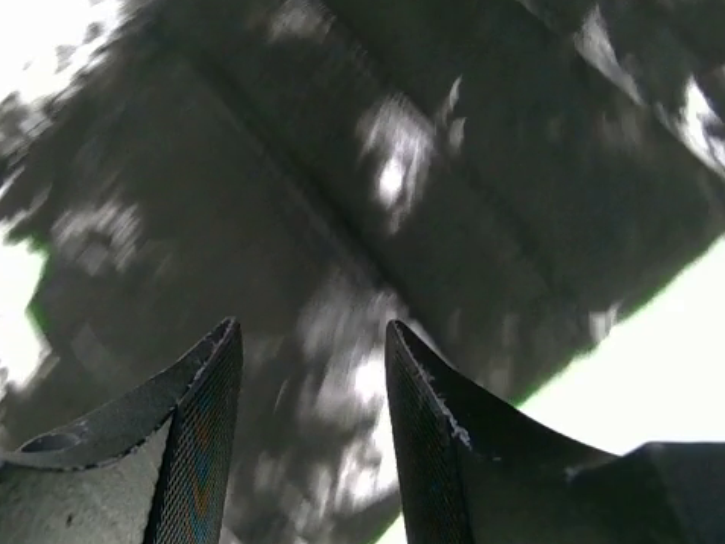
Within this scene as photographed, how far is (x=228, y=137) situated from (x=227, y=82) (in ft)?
0.06

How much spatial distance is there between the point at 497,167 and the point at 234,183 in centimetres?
8.8

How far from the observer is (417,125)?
197mm

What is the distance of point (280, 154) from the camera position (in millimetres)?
199

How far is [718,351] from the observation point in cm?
21.5

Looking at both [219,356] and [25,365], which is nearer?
[219,356]

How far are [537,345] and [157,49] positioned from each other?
16.9 centimetres

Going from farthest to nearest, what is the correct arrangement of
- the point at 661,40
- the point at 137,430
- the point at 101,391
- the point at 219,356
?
the point at 101,391 > the point at 661,40 > the point at 219,356 > the point at 137,430

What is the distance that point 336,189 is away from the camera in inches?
7.89

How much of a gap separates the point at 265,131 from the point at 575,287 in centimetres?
12.0

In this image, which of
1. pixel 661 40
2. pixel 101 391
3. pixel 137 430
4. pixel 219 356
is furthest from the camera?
pixel 101 391

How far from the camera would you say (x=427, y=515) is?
91 mm

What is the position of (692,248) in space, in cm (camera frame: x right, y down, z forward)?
(10.8, -0.8, 20.2)

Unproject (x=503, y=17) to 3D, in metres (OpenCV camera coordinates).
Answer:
(0.043, -0.078, 0.184)

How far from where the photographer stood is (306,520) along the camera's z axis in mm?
249

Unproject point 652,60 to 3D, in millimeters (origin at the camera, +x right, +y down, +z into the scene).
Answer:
(88, -64, 184)

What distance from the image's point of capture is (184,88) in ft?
0.66

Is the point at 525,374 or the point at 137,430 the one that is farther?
the point at 525,374

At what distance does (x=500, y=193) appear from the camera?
201 mm

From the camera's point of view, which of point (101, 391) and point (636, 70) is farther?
point (101, 391)

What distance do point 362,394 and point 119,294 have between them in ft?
0.33

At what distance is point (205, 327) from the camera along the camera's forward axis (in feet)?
0.72

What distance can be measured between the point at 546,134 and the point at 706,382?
107mm
